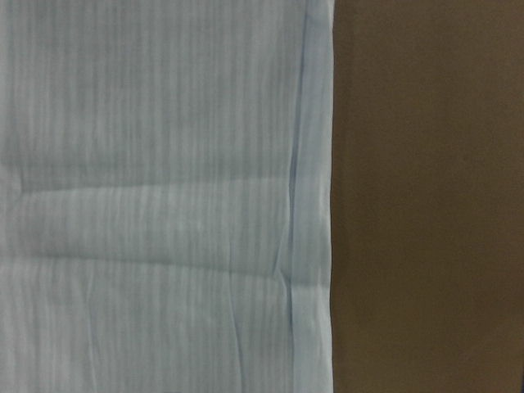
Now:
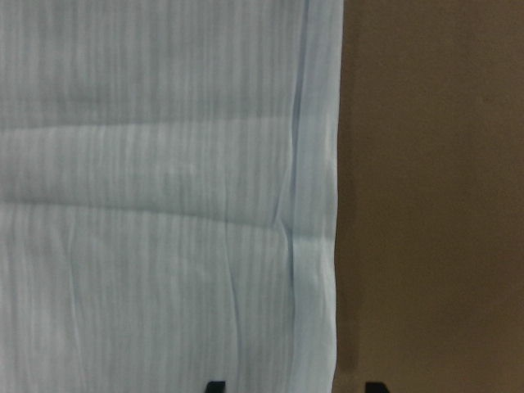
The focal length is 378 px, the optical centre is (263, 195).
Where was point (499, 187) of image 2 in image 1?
[481, 237]
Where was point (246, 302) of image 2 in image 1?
[249, 345]
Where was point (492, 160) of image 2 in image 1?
[473, 212]
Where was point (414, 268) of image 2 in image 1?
[404, 312]
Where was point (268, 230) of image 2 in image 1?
[269, 279]
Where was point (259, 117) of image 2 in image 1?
[259, 178]
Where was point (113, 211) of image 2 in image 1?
[128, 264]
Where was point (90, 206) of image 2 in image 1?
[107, 260]
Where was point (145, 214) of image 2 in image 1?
[156, 266]
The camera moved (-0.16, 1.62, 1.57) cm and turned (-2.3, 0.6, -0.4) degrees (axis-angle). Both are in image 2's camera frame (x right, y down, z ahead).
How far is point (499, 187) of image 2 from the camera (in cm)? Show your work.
Match in image 1: (481, 237)
Lens distortion: small
Corrected for the turn = (481, 237) rotated by (2.3, -0.6, 0.4) degrees = (475, 223)
Shift in y = 223 − 187 = 36 px
Pixels from centre = 223 − 195 = 28 px
Depth = (focal length × move down − pixels from centre × move ahead) / shift = (378 × 1.62 − 28 × 1.57) / 36 = (612.36 − 43.96) / 36 = 568.4 / 36 = 15.8 cm
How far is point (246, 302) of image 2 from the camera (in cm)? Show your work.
Match in image 1: (249, 345)
Lens distortion: small
Corrected for the turn = (249, 345) rotated by (2.3, -0.6, 0.4) degrees = (244, 328)
Shift in y = 328 − 302 = 26 px
Pixels from centre = 328 − 195 = 133 px
Depth = (focal length × move down − pixels from centre × move ahead) / shift = (378 × 1.62 − 133 × 1.57) / 26 = (612.36 − 208.81) / 26 = 403.55 / 26 = 15.5 cm
